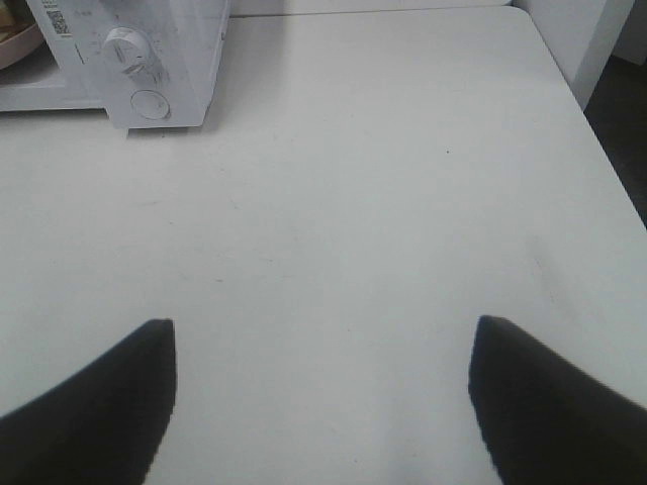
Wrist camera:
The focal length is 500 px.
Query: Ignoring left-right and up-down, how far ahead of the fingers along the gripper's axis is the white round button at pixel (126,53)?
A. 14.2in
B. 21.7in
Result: A. 14.2in
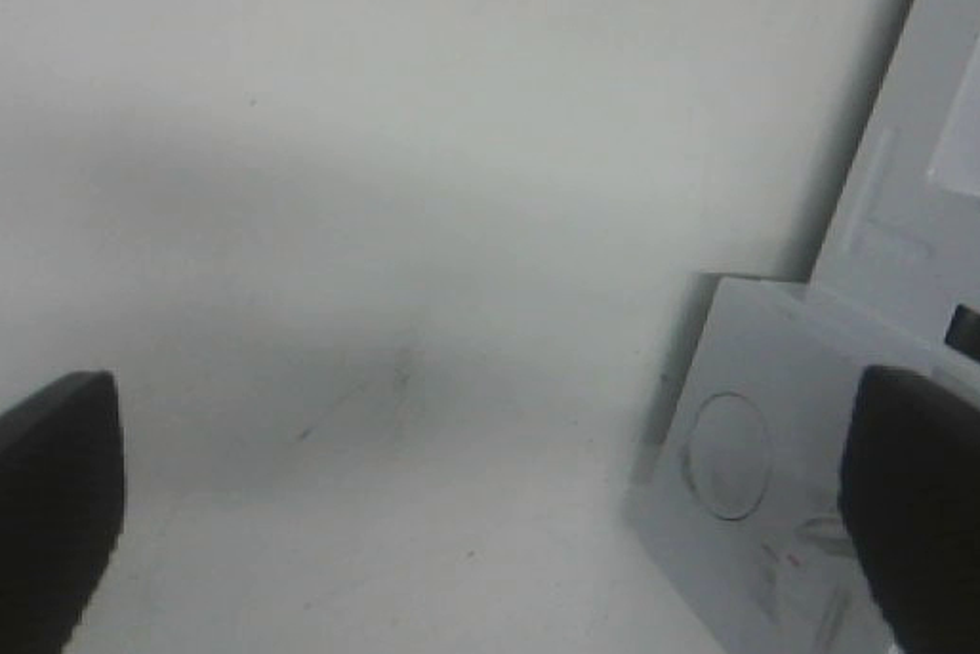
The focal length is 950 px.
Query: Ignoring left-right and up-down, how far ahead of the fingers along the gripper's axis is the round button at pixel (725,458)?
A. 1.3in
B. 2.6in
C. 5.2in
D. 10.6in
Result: C. 5.2in
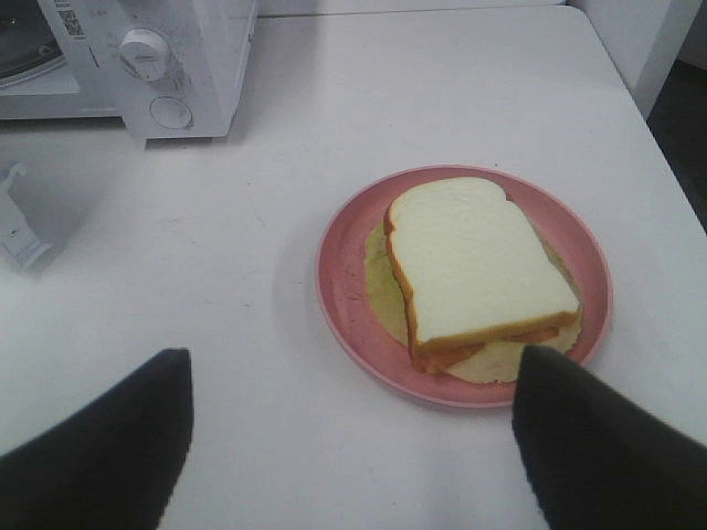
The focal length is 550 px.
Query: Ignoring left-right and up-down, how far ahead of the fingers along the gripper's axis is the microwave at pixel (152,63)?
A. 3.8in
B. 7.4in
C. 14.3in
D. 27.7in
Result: C. 14.3in
